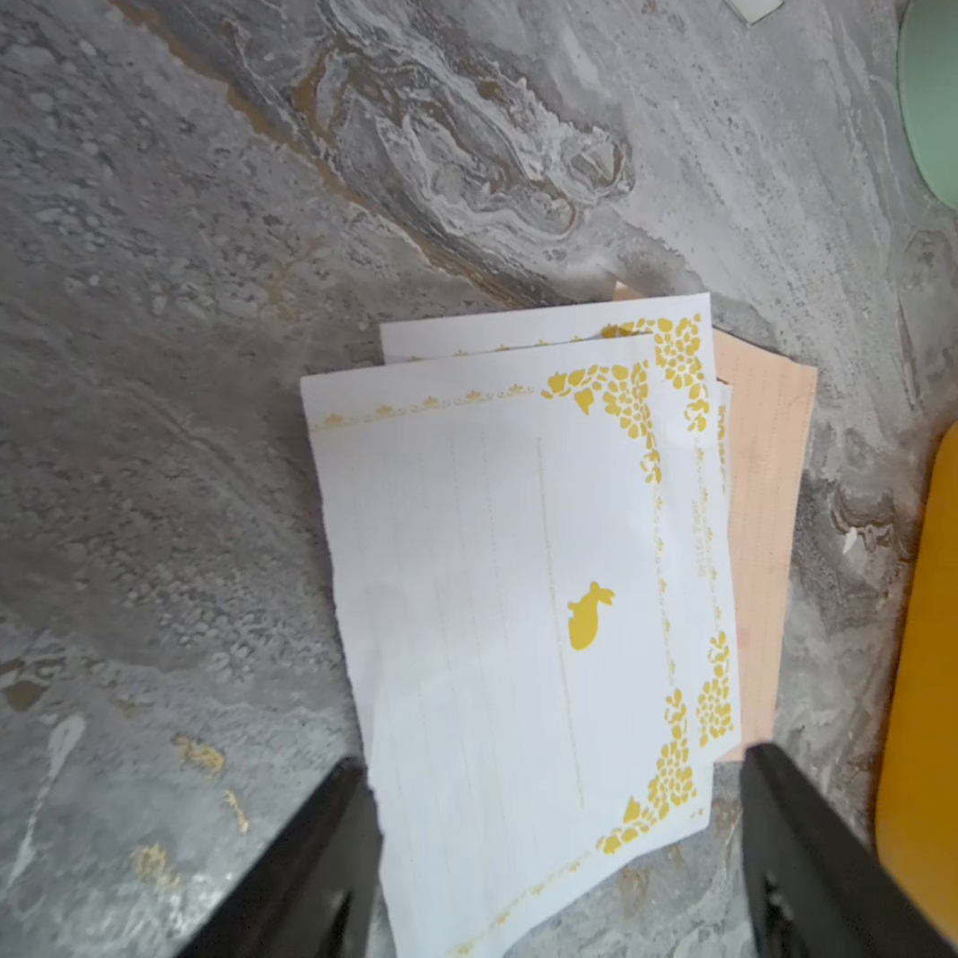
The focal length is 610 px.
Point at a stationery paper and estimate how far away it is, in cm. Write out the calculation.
Position in the image: (512, 557)
Edges: (485, 355), (569, 900)
Size in pixels = √((569 − 485)² + (900 − 355)²) = 551 px
True size ≈ 14.2 cm
Depth = focal length × true size ÷ size in pixels = 610 × 14.2 ÷ 551 = 15.7 cm
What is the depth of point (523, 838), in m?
0.160
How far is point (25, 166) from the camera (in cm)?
11.0
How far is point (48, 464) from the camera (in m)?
0.111
